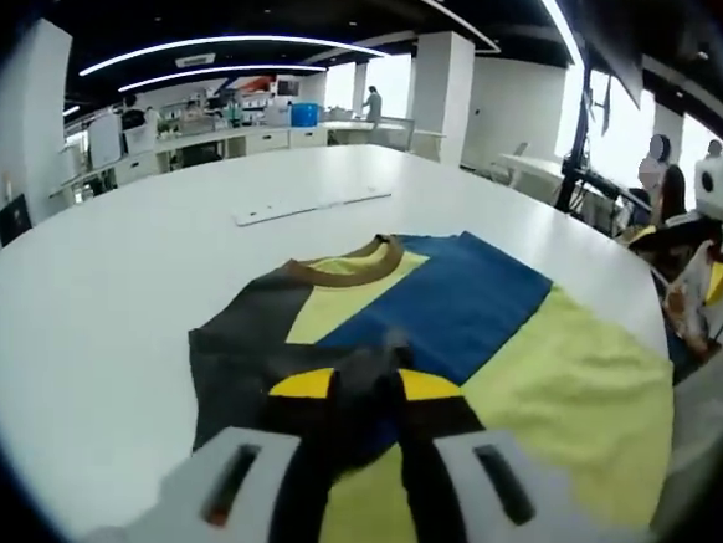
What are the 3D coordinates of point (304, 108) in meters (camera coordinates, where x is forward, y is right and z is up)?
(2.180, -0.559, 1.591)

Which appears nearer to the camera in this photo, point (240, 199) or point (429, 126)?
point (240, 199)

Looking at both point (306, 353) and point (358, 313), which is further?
point (358, 313)

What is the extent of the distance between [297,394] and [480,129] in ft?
17.19

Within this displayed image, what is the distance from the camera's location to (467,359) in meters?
0.18

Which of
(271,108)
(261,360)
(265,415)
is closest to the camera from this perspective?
(265,415)

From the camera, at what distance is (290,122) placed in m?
2.31

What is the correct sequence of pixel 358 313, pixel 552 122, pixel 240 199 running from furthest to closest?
pixel 552 122 → pixel 240 199 → pixel 358 313

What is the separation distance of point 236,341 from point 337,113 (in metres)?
5.04

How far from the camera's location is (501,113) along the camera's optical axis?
3.58 metres

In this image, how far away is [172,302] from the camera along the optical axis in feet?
0.68

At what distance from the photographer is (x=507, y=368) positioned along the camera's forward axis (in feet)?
0.56

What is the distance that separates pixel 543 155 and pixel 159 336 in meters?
4.93

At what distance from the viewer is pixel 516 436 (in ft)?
0.40

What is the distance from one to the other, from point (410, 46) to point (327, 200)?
18.203 feet

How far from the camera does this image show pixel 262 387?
14.9 centimetres

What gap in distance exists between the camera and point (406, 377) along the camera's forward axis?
0.354ft

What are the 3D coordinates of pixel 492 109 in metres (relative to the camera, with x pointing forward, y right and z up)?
(3.667, 2.381, 2.912)

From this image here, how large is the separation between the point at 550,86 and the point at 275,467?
17.043ft

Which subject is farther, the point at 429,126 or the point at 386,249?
the point at 429,126

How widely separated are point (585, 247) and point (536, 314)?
0.33m

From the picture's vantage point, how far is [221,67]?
4.01 metres

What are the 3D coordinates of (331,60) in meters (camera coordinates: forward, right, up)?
(5.227, -0.815, 5.535)
